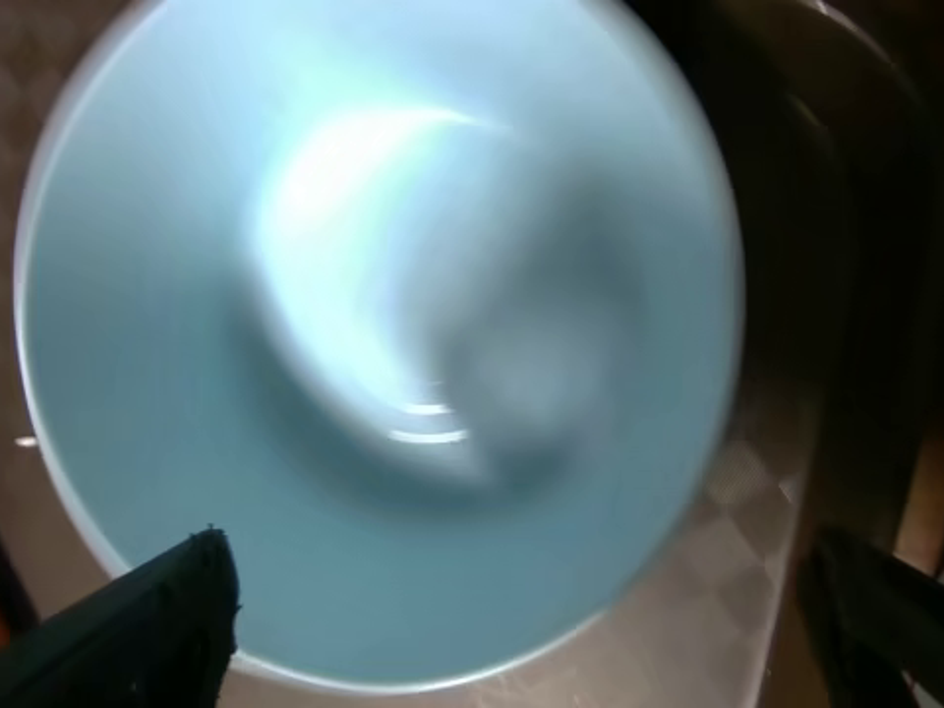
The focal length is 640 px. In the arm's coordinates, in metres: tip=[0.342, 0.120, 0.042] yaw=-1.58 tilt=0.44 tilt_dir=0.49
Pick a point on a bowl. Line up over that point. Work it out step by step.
Bowl: at (380, 288)
Going straight down, the gripper lands at: (553, 501)
Error right in the image ~ -0.042 m
Error up in the image ~ 0.047 m
Image right, in the arm's axes = (cos(yaw), sin(yaw)) = (cos(-1.58), sin(-1.58)) = (-0.009, -1.000)
Image up, in the arm's axes = (-sin(yaw), cos(yaw)) = (1.000, -0.009)
Move = error right * image right + error up * image up = -0.042 * (-0.009, -1.000) + 0.047 * (1.000, -0.009) = (0.047, 0.042) m
Goal = tip + move = (0.342, 0.120) + (0.047, 0.042) = (0.389, 0.162) m
Distance to move = sqrt(0.047**2 + 0.042**2) = 0.063 m
Already lined up (within 0.02 m)? 0.063 >= 0.02, so no
